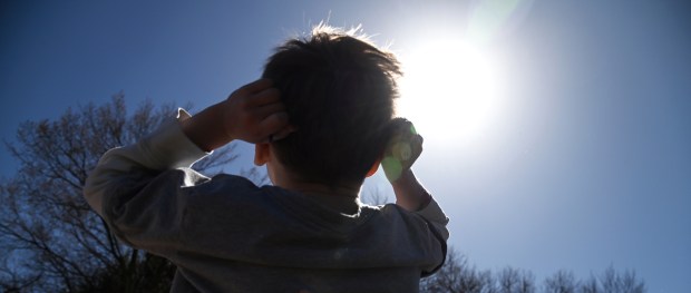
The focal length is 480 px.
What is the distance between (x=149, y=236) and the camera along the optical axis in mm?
1022

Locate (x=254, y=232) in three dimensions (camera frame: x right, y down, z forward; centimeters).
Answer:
(-20, 18, 103)

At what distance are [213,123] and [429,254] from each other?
66 centimetres

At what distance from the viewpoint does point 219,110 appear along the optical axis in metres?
1.19

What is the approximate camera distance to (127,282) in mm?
16938

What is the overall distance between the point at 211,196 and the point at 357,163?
38 centimetres

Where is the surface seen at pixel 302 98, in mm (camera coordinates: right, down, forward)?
(-105, -117, 1172)

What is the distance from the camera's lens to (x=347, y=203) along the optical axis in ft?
3.97

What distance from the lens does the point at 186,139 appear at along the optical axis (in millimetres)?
1165

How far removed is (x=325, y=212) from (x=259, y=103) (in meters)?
0.30

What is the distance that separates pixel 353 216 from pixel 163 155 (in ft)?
1.60

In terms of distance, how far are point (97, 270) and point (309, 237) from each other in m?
19.2

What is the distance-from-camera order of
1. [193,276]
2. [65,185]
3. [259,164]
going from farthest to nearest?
[65,185] > [259,164] > [193,276]

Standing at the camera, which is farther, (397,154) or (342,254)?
(397,154)

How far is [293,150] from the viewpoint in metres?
1.18

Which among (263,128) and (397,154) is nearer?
(263,128)

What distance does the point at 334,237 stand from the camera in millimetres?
1101

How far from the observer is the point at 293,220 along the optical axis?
1072mm

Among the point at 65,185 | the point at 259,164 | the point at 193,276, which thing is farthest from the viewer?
the point at 65,185

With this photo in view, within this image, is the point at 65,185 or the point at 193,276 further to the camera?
the point at 65,185

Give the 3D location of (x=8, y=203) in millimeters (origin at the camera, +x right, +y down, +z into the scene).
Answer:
(-11363, 1916, 16172)

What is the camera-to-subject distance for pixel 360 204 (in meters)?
1.26
